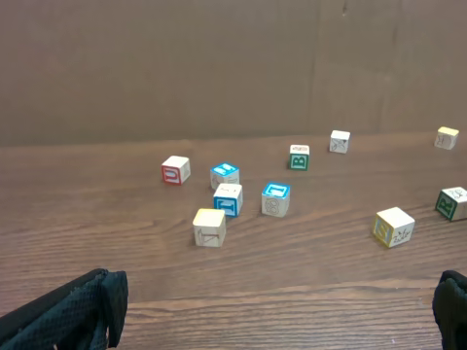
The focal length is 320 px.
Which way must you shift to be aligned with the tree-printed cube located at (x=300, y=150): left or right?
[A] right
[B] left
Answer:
A
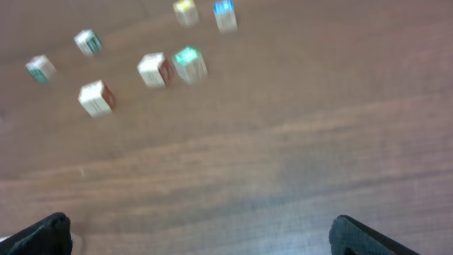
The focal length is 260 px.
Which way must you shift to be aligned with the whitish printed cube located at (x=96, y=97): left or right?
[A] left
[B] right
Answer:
A
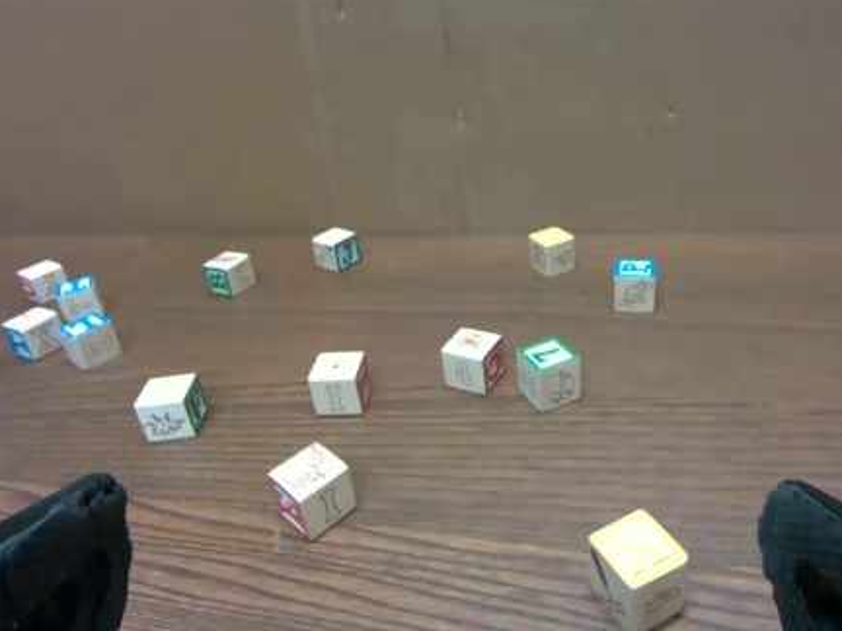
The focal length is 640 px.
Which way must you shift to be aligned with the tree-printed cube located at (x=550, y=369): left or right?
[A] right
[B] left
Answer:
A
